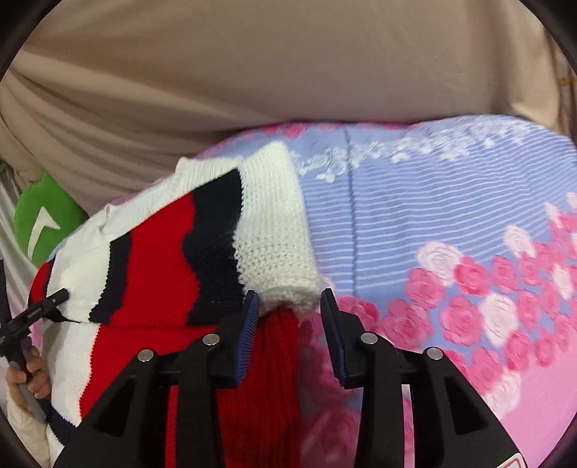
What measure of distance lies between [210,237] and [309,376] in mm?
132

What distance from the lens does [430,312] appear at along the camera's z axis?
0.12 metres

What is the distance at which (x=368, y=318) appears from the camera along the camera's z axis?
127mm

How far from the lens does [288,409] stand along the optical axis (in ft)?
0.33

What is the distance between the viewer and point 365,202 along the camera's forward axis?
182mm

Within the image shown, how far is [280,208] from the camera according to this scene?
0.17m

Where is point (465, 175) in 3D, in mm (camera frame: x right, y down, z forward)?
(177, -67, 166)

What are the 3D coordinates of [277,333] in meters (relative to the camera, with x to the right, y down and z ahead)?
(-0.007, 0.055, 0.126)

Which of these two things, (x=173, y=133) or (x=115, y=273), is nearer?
(x=115, y=273)

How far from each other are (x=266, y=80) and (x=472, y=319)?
1.078 ft

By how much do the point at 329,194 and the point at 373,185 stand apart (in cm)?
4.2

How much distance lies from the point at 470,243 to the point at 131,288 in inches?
12.47

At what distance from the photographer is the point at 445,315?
110 millimetres

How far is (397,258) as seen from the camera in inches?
5.67

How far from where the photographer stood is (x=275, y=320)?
0.428 ft

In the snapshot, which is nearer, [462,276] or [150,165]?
[462,276]

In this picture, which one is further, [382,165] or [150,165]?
[150,165]

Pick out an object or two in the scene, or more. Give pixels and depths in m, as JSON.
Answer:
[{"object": "flowered bedspread", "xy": [451, 202], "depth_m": 0.156}, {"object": "white cuff", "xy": [274, 230], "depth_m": 0.156}, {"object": "beige drape", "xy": [252, 72], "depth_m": 0.224}]
